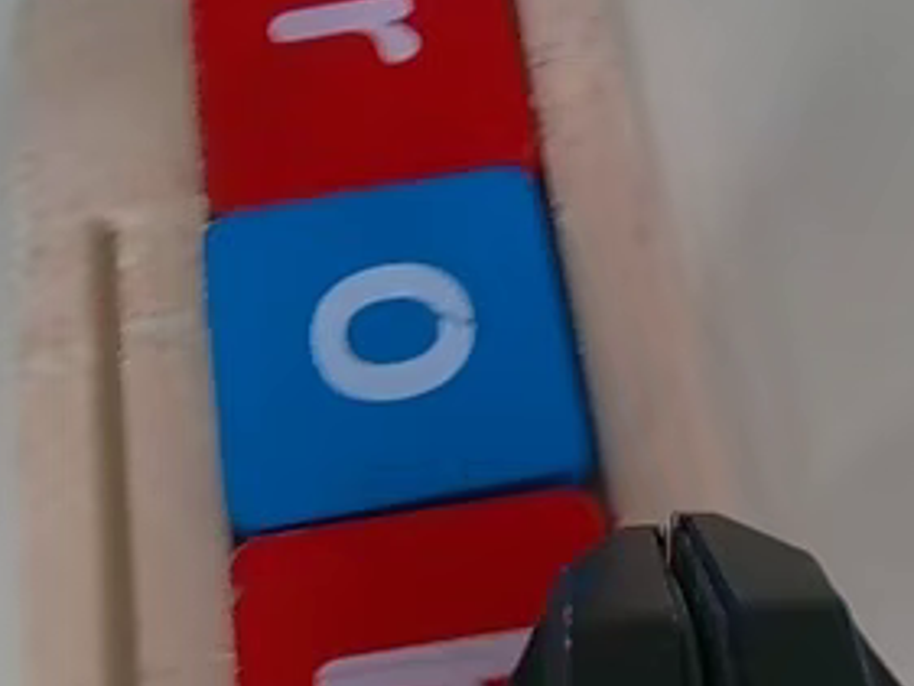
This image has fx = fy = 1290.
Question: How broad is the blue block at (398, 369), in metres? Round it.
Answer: 0.03 metres

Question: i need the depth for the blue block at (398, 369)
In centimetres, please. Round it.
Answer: 11 centimetres

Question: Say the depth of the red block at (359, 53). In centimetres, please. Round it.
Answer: 13 centimetres

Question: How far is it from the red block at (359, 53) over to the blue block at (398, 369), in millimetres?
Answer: 35 millimetres

